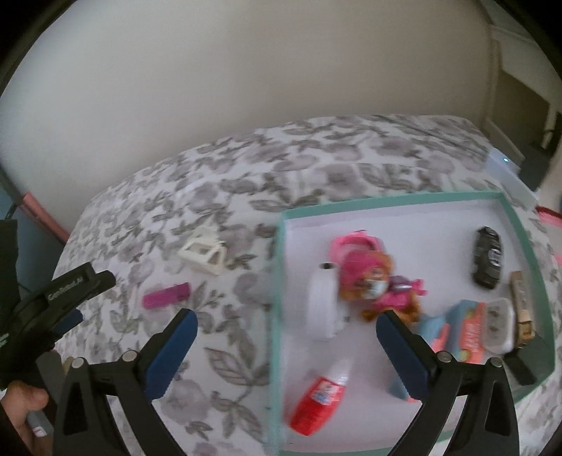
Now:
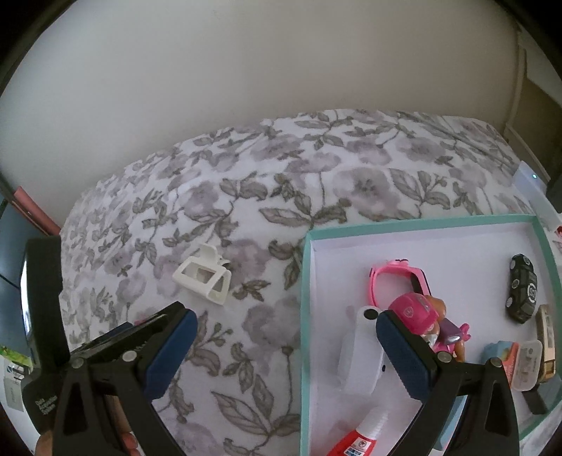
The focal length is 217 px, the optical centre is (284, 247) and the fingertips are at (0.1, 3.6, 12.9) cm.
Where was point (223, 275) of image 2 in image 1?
[219, 250]
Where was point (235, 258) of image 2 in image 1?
[229, 239]
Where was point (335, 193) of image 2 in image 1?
[312, 185]
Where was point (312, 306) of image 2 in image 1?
[285, 271]
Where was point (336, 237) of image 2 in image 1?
[306, 216]
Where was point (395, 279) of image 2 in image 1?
[356, 247]
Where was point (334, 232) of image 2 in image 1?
[303, 212]
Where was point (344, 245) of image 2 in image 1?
[314, 222]
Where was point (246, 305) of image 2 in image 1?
[236, 273]
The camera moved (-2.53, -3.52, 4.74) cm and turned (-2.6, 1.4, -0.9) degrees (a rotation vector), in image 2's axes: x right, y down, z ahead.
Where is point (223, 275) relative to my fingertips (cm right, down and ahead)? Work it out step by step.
Same point in image 1: (219, 250)
Lens distortion: small
Corrected for the turn = (219, 250) rotated by (2.6, -1.4, 0.9) degrees = (213, 239)
Shift in y = 239 - 275 = -36 px
Pixels from centre = 239 - 247 = -8 px
Depth = (focal length * move down - pixels from centre * move ahead) / shift = (217 * (-3.52) - (-8) * 4.74) / (-36) = (-763.84 - (-37.92)) / (-36) = -725.92 / (-36) = 20.2 cm
Right of the camera: about -6.0 cm
Down from the camera: about 2.7 cm
Offset = (right, down, depth) - fingertips = (-6.0, 2.7, 20.2) - (0.1, 3.6, 12.9) = (-6.1, -0.9, 7.3) cm
Between the fingers? no
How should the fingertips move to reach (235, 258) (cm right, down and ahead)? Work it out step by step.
Same point in image 1: (229, 239)
Lens distortion: small
Corrected for the turn = (229, 239) rotated by (2.6, -1.4, 0.9) degrees = (223, 228)
Shift in y = 228 - 258 = -30 px
Pixels from centre = 228 - 247 = -19 px
Depth = (focal length * move down - pixels from centre * move ahead) / shift = (217 * (-3.52) - (-19) * 4.74) / (-30) = (-763.84 - (-90.06)) / (-30) = -673.78 / (-30) = 22.5 cm
Right of the camera: about -5.3 cm
Down from the camera: about 1.2 cm
Offset = (right, down, depth) - fingertips = (-5.3, 1.2, 22.5) - (0.1, 3.6, 12.9) = (-5.4, -2.4, 9.6) cm
Between the fingers? no
